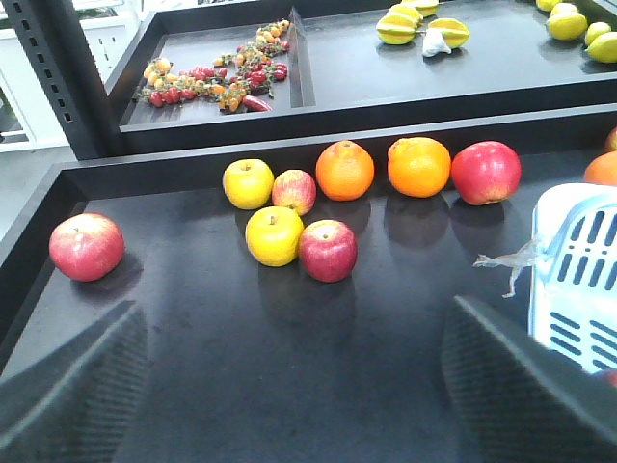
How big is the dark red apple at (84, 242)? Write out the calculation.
Actual span ≈ 8.8 cm
Endpoints: (69, 219), (105, 274)
Span in the image = sqrt((105 - 69)^2 + (274 - 219)^2) = 66 px
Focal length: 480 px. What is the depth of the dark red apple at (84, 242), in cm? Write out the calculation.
Depth = focal length * actual span / span in the image = 480 * 8.8 / 66 = 64.0 cm
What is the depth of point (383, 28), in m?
1.179
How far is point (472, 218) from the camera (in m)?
0.694
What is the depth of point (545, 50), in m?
1.083
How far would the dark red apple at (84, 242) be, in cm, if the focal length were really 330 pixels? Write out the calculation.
Depth = focal length * actual span / span in the image = 330 * 8.8 / 66 = 44.0 cm
